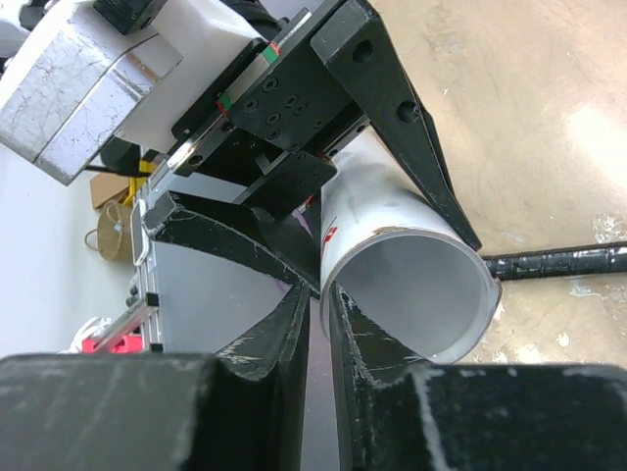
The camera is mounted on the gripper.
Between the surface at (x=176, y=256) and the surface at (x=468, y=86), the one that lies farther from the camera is the surface at (x=176, y=256).
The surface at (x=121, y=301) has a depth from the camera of 2319 mm.
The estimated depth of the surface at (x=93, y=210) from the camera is 2485 mm.
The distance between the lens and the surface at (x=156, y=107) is 136 mm.
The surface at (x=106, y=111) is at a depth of 96 mm.
